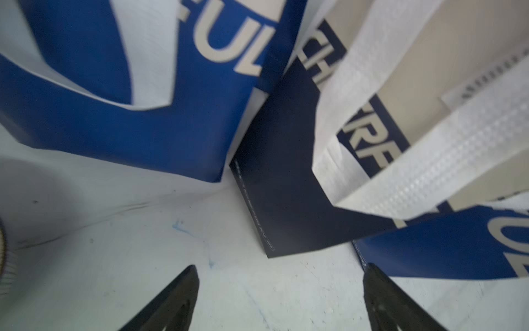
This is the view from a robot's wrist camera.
To line the gripper up with the bigger blue bag near [94, 98] in its own frame, it must move 74 mm up.
Lining my fingers up with the bigger blue bag near [94, 98] takes a sideways move of 97 mm to the left.
Moving straight along its axis, the tool tip reaches the level of the bigger blue bag near [94, 98] after 43 mm.
